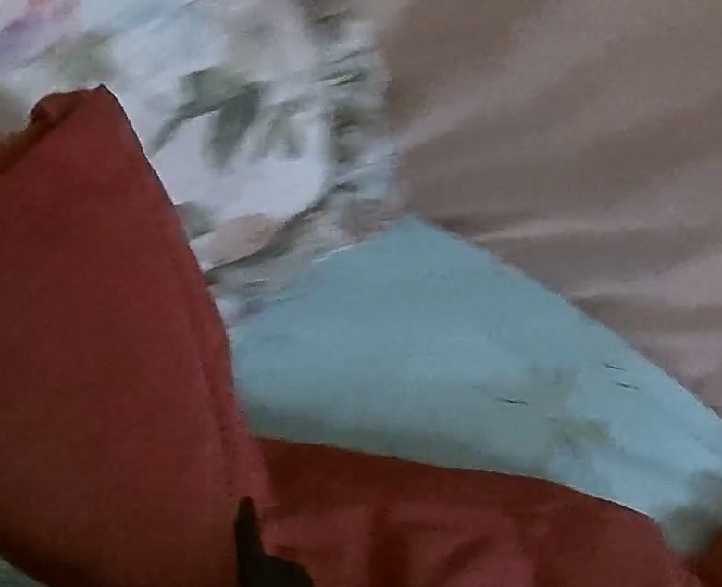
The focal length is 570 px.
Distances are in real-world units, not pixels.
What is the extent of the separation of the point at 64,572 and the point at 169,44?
0.222 metres

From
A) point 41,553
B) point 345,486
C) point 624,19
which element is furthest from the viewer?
point 624,19

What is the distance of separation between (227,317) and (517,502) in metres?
0.163

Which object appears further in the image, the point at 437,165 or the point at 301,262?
the point at 437,165

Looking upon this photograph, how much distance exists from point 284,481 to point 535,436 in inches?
6.27

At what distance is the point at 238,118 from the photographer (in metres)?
0.274

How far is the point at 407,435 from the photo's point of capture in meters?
0.272

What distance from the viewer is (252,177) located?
0.294 m

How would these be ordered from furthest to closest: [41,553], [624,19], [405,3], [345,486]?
[405,3]
[624,19]
[345,486]
[41,553]

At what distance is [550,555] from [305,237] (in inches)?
8.67

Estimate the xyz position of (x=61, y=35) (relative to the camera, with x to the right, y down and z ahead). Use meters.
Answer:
(-0.102, -0.100, 0.175)

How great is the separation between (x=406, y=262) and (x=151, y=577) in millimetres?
290

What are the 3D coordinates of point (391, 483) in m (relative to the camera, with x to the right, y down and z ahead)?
(0.014, 0.073, 0.216)

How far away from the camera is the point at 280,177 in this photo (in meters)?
0.315

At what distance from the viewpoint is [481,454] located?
0.921 ft

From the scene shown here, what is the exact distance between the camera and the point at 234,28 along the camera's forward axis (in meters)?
0.267

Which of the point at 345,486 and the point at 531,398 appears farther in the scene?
the point at 531,398

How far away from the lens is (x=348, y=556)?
187 mm

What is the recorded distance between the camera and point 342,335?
0.982 feet

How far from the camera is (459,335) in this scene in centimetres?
32.8

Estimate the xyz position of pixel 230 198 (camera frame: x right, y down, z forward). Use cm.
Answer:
(-6.4, -4.9, 28.3)

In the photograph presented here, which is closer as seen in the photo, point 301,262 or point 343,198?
point 301,262

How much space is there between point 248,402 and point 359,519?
0.269 feet
